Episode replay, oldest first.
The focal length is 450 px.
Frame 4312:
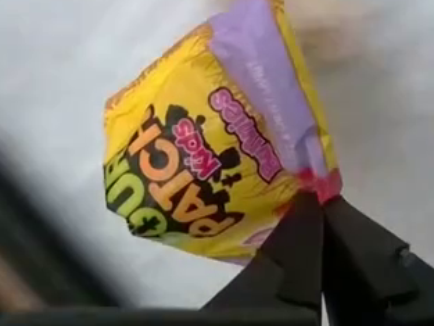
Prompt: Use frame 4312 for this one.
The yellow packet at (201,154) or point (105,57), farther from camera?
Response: point (105,57)

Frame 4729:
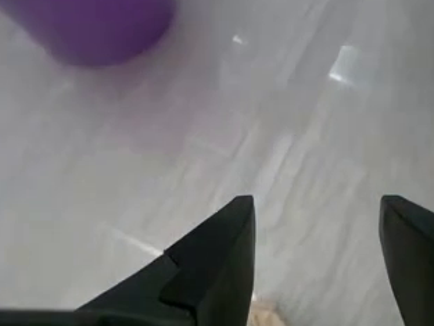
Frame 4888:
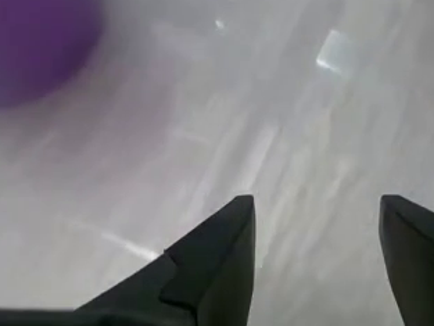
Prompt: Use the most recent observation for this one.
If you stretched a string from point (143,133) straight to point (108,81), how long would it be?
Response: about 0.037 m

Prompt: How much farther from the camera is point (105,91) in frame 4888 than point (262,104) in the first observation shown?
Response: 0.145 m

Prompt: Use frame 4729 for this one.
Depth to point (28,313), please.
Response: about 0.038 m

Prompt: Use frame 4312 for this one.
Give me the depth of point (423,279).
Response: about 0.063 m

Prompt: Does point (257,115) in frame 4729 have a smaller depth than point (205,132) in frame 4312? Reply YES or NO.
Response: NO

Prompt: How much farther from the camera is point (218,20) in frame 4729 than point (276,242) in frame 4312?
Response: 0.257 m

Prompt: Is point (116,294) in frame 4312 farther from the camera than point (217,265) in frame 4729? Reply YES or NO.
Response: YES

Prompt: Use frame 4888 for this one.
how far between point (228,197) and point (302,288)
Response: about 0.056 m

